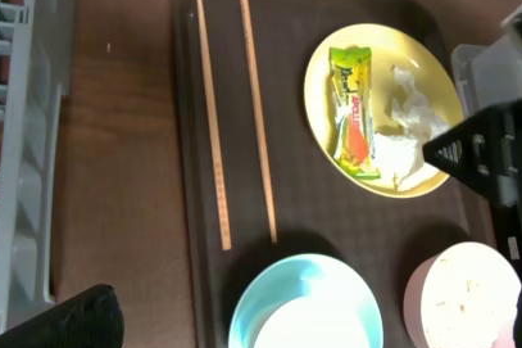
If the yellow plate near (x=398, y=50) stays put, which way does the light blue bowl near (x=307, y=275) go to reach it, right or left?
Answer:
Right.
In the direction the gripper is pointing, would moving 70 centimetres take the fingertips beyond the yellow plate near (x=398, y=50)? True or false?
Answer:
True.
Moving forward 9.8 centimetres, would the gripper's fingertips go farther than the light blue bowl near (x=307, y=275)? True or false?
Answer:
False.
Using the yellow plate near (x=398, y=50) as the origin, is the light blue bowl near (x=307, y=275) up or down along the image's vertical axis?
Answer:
Down.
